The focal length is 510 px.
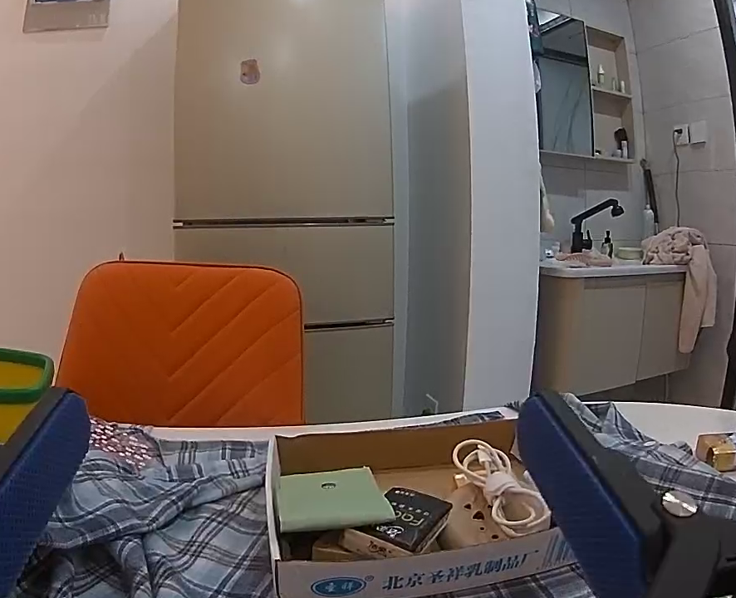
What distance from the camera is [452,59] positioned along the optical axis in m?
1.387

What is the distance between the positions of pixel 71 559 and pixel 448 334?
4.439ft

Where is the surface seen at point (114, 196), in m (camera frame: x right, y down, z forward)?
(-0.807, -0.319, 1.464)

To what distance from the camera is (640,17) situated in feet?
6.352

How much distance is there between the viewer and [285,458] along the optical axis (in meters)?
0.438

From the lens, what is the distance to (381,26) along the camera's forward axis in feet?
3.780

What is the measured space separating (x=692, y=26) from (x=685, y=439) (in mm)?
2068

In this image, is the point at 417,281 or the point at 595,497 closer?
the point at 595,497

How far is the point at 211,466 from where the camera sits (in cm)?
44.3

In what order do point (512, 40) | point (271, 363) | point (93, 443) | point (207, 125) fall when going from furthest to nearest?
1. point (512, 40)
2. point (207, 125)
3. point (271, 363)
4. point (93, 443)

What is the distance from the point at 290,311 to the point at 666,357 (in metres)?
1.674

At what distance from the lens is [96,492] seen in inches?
12.38

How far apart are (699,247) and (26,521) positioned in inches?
82.38

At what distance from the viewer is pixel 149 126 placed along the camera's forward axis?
1465mm

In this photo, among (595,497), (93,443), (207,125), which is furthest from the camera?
(207,125)

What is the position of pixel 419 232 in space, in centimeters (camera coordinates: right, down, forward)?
(17.7, -22.0, 170.9)

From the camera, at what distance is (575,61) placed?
187.6cm

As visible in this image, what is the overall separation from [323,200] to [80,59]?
1.022 metres

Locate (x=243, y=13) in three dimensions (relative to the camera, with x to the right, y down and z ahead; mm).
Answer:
(-280, -672, 1044)

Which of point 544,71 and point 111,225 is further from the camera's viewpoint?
point 544,71

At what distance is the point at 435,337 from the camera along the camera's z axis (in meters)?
1.612

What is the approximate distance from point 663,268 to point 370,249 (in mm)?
1126

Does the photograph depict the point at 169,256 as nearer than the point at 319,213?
No
